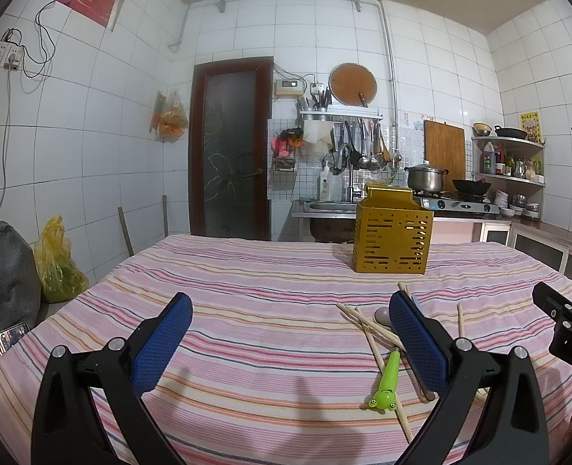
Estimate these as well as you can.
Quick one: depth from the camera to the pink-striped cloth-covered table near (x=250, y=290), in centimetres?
36.9
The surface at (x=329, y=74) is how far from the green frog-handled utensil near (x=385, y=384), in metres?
1.896
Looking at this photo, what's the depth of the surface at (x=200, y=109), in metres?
1.624
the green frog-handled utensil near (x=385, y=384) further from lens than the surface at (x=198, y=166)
Nope
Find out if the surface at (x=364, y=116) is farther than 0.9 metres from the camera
Yep
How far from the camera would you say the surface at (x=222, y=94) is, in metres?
1.600
